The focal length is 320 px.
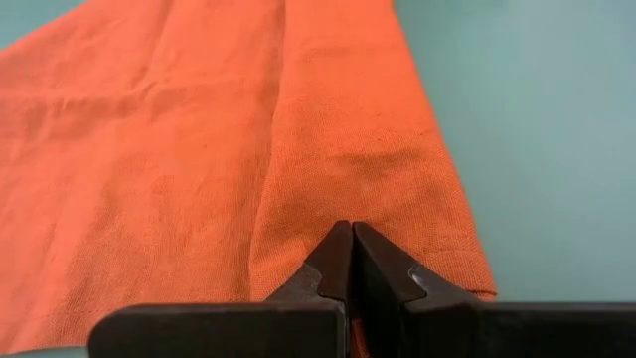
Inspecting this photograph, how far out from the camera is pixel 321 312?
0.116 ft

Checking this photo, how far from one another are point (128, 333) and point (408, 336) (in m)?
0.04

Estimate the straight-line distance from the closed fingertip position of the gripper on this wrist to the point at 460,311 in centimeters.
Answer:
7.1

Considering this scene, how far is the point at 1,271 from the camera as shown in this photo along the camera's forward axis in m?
0.15

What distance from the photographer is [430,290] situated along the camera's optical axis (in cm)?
6.2

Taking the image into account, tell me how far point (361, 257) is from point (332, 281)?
0.02 meters

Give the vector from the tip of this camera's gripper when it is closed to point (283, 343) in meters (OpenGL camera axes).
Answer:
(-0.014, 0.001, 0.073)

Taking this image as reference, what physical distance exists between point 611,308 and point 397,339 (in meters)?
0.04

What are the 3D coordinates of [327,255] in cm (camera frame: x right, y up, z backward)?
(0.2, -1.8, -7.9)

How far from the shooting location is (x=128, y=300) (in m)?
0.14

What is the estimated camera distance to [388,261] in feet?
0.25

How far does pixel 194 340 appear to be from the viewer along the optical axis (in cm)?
3.6

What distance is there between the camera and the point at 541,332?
1.42 inches

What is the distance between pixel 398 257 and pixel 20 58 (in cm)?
26.5

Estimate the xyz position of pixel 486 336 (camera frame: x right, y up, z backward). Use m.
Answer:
(0.019, -0.018, -0.036)

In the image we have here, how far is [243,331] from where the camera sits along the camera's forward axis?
1.42 inches

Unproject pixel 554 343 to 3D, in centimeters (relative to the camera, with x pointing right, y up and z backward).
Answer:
(2.7, -1.8, -3.6)

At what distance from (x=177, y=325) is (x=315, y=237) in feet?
0.29

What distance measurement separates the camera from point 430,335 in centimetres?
4.7

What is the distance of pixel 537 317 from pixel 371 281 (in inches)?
1.81
